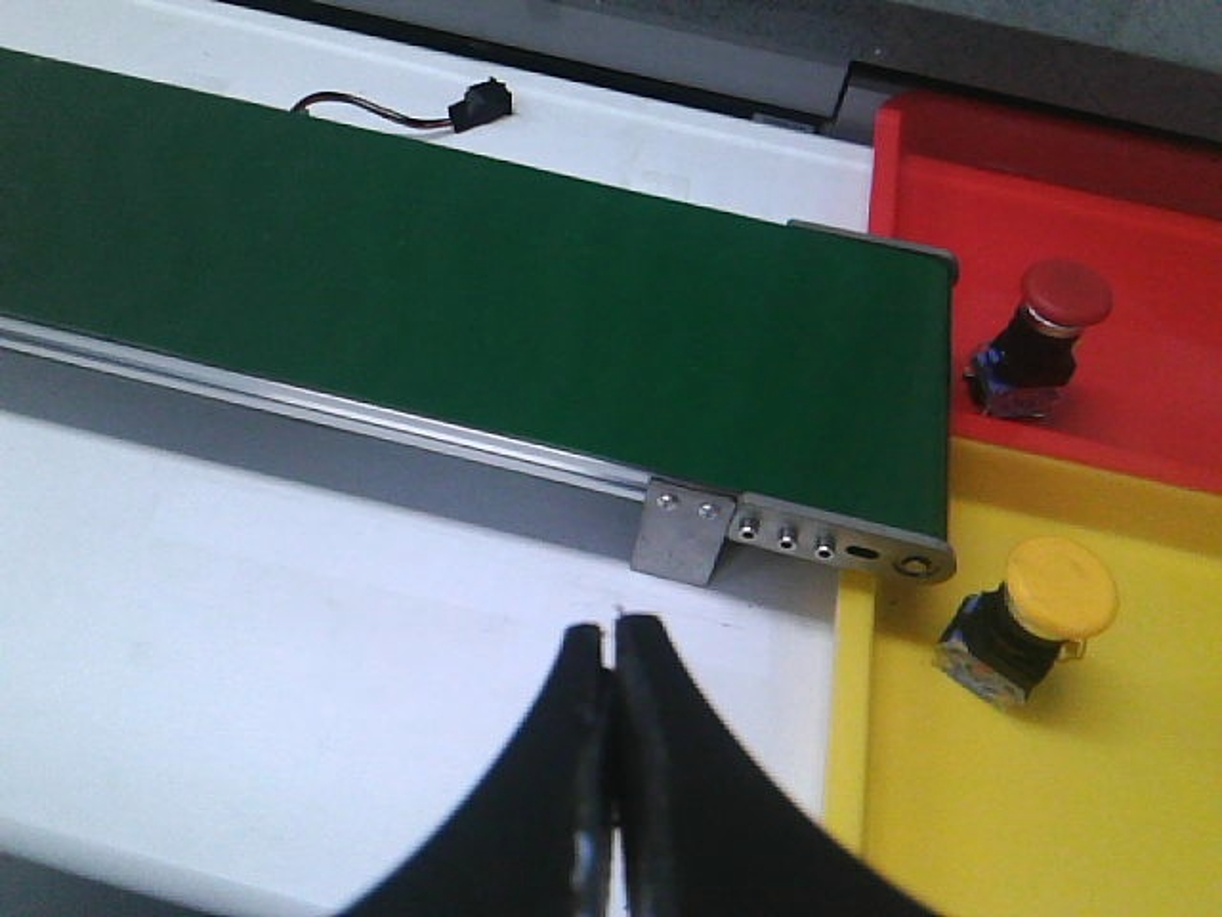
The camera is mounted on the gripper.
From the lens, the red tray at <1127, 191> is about 559 mm away.
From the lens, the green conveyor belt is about 382 mm away.
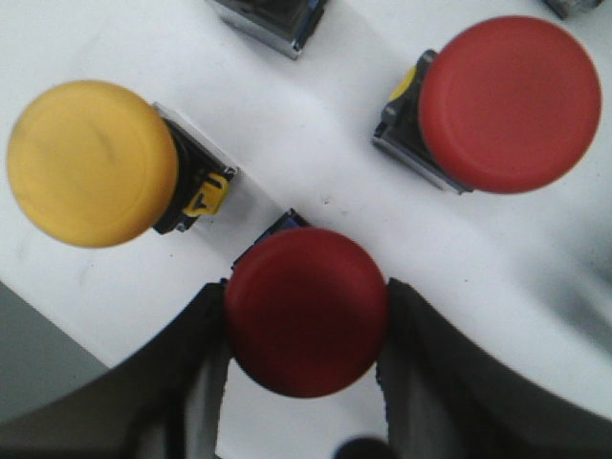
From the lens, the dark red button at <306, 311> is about 107 mm away.
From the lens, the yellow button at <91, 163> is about 106 mm away.
